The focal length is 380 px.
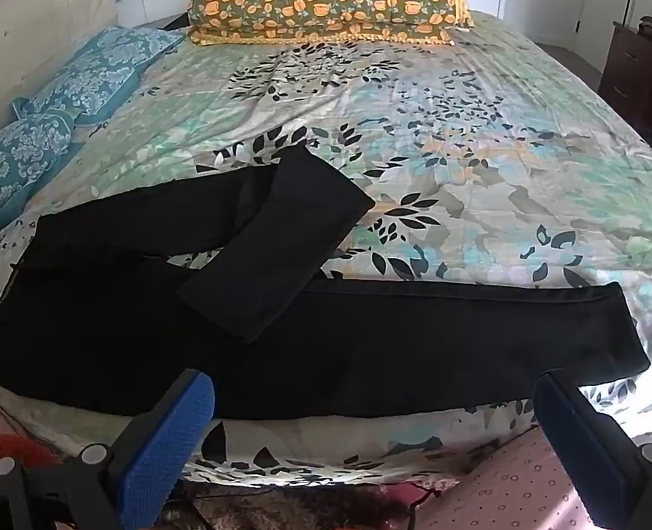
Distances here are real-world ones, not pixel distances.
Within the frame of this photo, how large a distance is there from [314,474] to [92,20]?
6.155 ft

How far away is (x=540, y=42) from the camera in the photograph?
231.4 cm

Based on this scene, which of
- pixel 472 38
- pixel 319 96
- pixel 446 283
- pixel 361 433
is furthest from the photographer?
pixel 472 38

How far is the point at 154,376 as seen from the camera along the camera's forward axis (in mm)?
374

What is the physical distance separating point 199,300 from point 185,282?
3.8cm

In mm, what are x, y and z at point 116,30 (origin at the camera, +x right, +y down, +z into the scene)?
(-953, -1001, 1221)

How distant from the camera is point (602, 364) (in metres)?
0.308

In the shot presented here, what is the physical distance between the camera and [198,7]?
97.9 centimetres

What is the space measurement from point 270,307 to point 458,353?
0.207 meters

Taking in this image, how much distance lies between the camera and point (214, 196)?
0.593 meters

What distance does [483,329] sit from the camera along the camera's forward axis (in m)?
0.371

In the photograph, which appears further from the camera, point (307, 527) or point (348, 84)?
point (348, 84)

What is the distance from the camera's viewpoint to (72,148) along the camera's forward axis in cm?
81.5

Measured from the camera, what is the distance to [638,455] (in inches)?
2.14

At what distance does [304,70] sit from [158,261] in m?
0.710

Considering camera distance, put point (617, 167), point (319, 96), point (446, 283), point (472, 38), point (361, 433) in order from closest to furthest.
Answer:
point (361, 433) → point (446, 283) → point (617, 167) → point (319, 96) → point (472, 38)

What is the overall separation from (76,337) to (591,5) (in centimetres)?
347.2

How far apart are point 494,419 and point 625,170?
1.895ft

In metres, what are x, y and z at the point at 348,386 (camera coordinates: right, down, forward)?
(0.020, 0.115, 0.346)

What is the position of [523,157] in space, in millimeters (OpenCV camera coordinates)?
(349, -194, 589)

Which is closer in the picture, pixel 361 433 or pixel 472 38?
pixel 361 433

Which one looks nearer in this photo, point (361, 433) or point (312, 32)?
point (361, 433)

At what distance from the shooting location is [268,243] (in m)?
0.485
